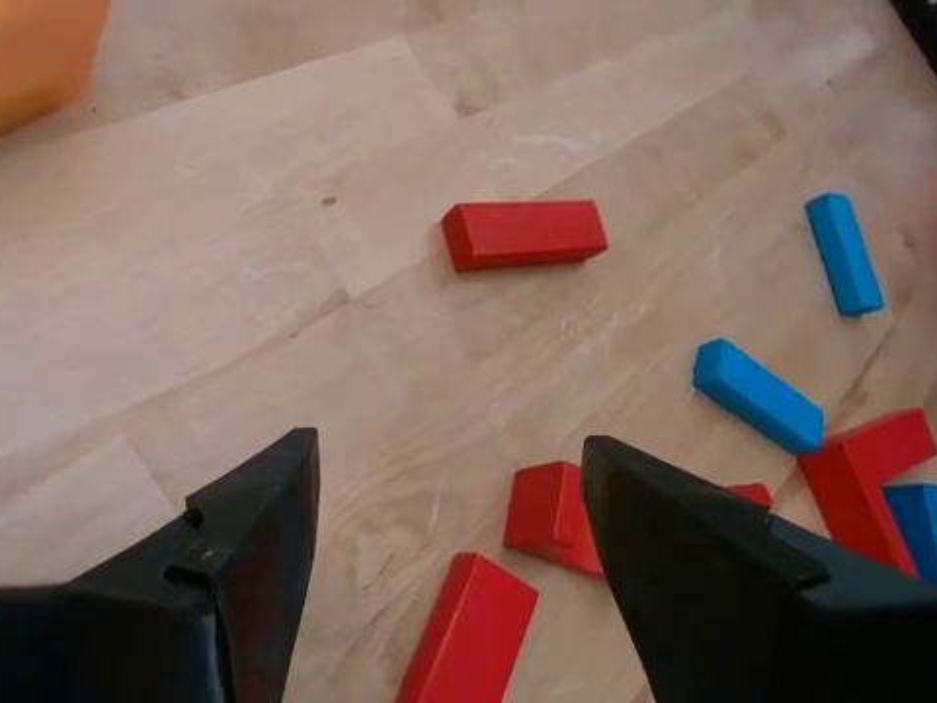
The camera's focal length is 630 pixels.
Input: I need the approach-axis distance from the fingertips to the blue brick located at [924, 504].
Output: Around 0.179 m to go.
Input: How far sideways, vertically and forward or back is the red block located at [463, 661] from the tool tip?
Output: The fingertips need to go 0.011 m right, 0.107 m down and 0.063 m forward.
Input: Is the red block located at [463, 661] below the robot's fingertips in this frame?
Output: Yes.
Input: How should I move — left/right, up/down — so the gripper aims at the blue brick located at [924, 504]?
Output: Correction is 0.258 m right and 0.124 m down.
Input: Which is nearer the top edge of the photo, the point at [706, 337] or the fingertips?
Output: The point at [706, 337] is closer to the top edge than the fingertips.
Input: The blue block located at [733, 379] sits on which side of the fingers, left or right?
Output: right
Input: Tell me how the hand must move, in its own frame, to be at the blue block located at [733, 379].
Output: In gripper coordinates, the offset from the fingertips to the blue block located at [733, 379] is 0.150 m right, 0.058 m down and 0.184 m forward.
